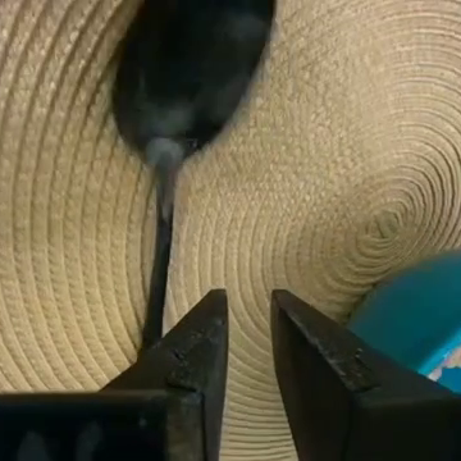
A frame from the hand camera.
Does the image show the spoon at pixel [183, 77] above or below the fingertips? Above
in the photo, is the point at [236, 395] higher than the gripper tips No
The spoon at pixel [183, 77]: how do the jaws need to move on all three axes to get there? Left: 0.7 inches, up: 2.2 inches, forward: 1.2 inches
